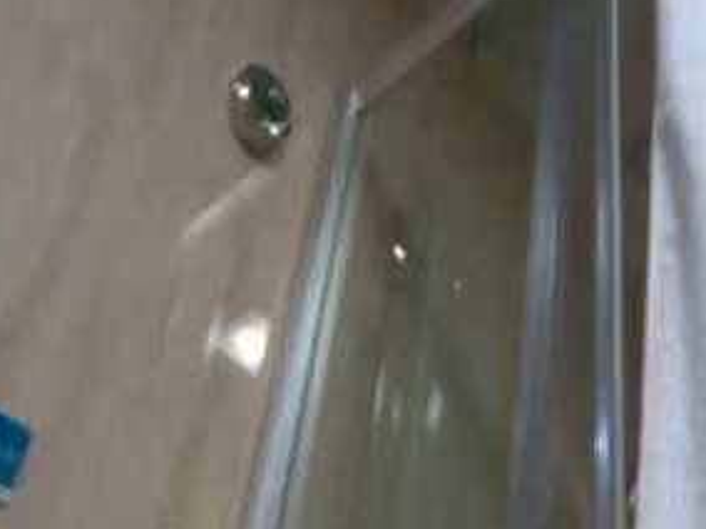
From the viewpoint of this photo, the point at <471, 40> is 111.6 cm away.
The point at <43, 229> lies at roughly 91.4 cm from the camera.
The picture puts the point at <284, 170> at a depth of 116.8 cm.
